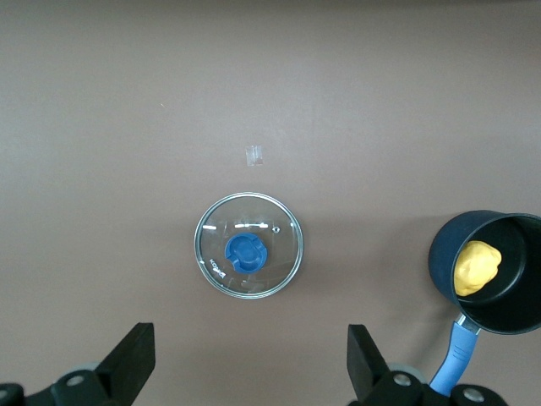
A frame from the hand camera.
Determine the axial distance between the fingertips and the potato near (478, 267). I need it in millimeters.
305 mm
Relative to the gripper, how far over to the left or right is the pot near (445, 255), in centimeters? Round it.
26 cm right
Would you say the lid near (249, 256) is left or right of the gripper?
Left
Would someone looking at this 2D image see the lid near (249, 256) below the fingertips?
No
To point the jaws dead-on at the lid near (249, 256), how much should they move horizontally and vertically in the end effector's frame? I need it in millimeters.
24 mm left; 36 mm down
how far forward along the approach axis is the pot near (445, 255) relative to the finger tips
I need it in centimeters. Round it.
30 cm
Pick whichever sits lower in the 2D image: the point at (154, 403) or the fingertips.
The point at (154, 403)
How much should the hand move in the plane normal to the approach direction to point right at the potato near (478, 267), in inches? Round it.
12 in right; 2 in down
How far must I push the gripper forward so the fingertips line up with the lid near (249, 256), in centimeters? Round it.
31 cm
